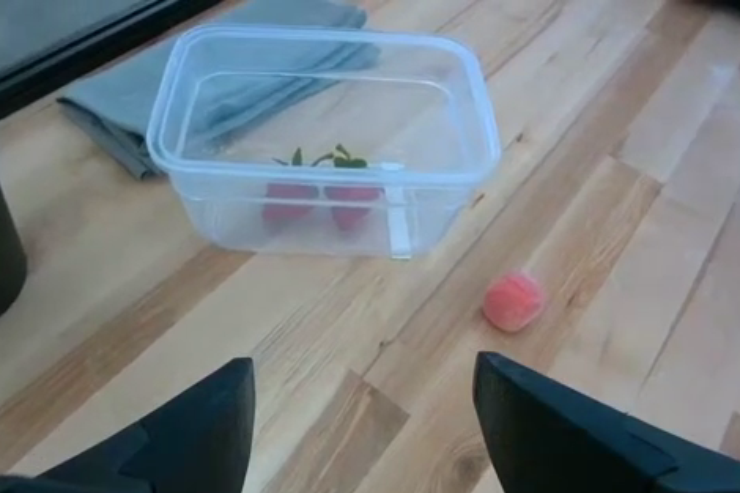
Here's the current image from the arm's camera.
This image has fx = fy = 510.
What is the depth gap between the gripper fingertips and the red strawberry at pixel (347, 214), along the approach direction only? 16.9 centimetres along the approach axis.
